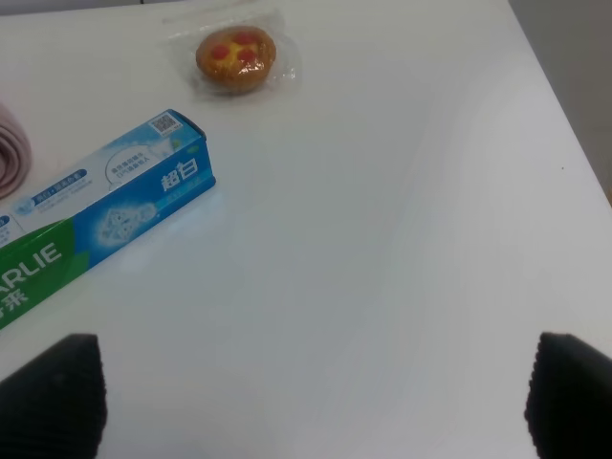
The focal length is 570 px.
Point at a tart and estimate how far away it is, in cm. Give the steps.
Pixel: (236, 57)
Endpoints: (196, 59), (274, 59)
Span in pixels = 274 − 196 = 78 px
True span ≈ 7.1 cm
Distance = focal length × true span / span in pixels = 570 × 7.1 / 78 = 51.9 cm
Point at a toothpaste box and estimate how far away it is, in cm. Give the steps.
Pixel: (97, 205)
Endpoints: (64, 174), (115, 251)
Span in pixels = √((115 − 64)² + (251 − 174)²) = 92 px
True span ≈ 6.7 cm
Distance = focal length × true span / span in pixels = 570 × 6.7 / 92 = 41.5 cm
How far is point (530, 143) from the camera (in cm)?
49.7
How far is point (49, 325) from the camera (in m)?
0.405
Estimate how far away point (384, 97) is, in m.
0.537
